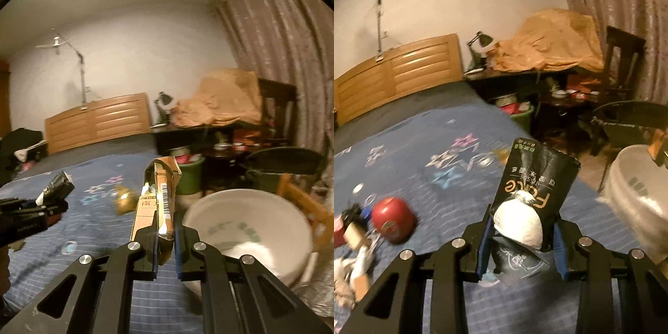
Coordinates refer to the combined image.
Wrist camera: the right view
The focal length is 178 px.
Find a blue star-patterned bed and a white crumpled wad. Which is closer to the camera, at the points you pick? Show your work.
Blue star-patterned bed: at (434, 163), depth: about 40.0 cm
White crumpled wad: at (518, 224), depth: about 8.6 cm
Compare the depths: 8.6 < 40.0
Answer: white crumpled wad
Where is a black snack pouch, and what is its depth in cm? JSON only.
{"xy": [538, 184], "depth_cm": 9.6}
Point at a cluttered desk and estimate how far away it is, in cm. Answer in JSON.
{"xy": [550, 71], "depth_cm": 119.8}
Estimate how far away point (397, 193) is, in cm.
32.2
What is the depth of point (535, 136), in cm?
133.9
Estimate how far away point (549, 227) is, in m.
0.09
